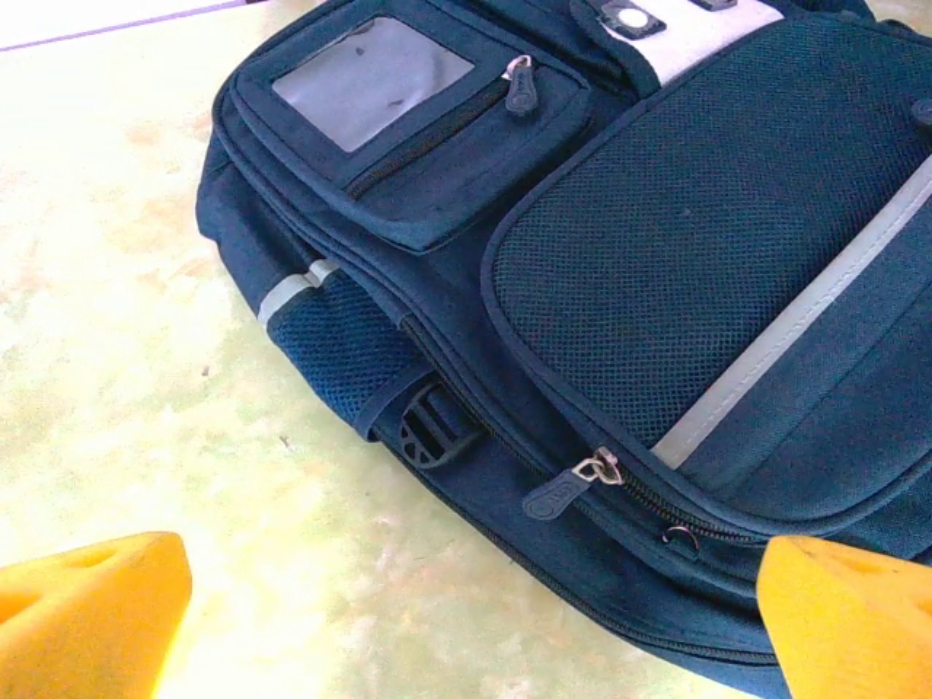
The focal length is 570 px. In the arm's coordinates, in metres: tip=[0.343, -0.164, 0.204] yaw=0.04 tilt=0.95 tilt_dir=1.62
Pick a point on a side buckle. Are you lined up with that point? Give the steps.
Side buckle: at (433, 428)
Spot straight below the gripper: (478, 586)
Gap right in the image ≈ -0.019 m
Gap up in the image ≈ 0.060 m
Image right, in the arm's axes = (cos(yaw), sin(yaw)) = (cos(0.04), sin(0.04)) = (0.999, 0.040)
Image up, in the arm's axes = (-sin(yaw), cos(yaw)) = (-0.040, 0.999)
Move = gap right × image right + gap up × image up = -0.019 × (0.999, 0.040) + 0.060 × (-0.040, 0.999) = (-0.021, 0.059) m
Goal = tip + move = (0.343, -0.164) + (-0.021, 0.059) = (0.322, -0.105) m
Distance to move = √((-0.021)² + 0.059²) = 0.063 m
Lined up (within 0.02 m)? 0.063 ≥ 0.02, so no
